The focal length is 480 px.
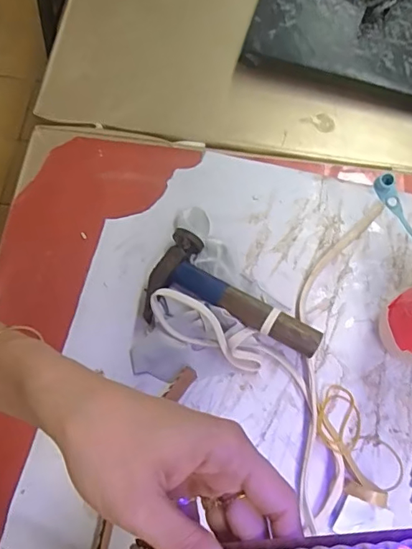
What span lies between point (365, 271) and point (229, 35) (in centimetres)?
30.7

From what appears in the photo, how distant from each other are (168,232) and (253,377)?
15.7 centimetres

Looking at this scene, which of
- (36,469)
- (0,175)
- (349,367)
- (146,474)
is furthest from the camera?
(0,175)

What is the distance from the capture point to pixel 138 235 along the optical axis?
46.2cm

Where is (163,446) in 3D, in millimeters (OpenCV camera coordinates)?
(-18, 78, 214)

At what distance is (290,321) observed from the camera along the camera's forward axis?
0.413 m

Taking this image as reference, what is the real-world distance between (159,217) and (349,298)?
197 mm

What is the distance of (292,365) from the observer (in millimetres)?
422

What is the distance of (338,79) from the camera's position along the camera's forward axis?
0.537 meters

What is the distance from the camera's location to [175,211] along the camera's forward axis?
47.4cm

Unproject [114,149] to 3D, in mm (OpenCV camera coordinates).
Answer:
(-90, -124, 500)

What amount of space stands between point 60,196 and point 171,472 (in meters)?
0.328

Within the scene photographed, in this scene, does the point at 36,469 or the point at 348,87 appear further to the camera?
the point at 348,87

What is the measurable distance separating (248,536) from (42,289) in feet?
0.981

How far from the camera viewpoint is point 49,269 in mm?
451

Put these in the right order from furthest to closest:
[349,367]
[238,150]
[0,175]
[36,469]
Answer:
[0,175]
[238,150]
[349,367]
[36,469]

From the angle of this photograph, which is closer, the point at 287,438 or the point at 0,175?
the point at 287,438

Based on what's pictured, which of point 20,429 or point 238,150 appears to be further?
point 238,150

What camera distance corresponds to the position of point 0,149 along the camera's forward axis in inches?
51.54

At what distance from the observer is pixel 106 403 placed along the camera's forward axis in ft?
0.730

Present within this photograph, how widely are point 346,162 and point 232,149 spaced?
123 millimetres

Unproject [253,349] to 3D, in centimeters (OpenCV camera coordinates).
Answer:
(4.3, 6.7, 41.8)

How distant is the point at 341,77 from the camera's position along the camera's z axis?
53.5 centimetres
